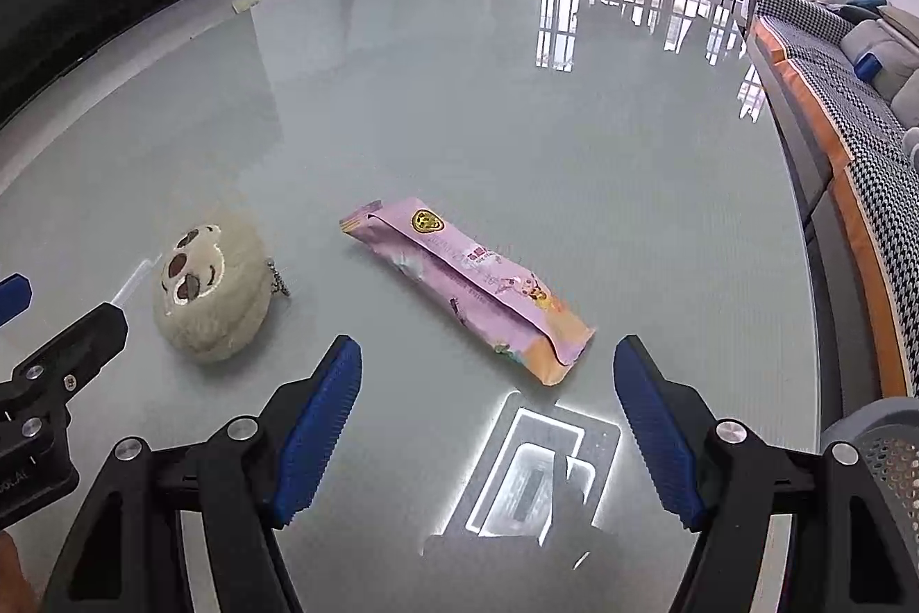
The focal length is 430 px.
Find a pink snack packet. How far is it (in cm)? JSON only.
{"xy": [491, 295], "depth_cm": 17.4}
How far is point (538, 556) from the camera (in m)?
0.119
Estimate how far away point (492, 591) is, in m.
0.110
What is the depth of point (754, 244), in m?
0.219
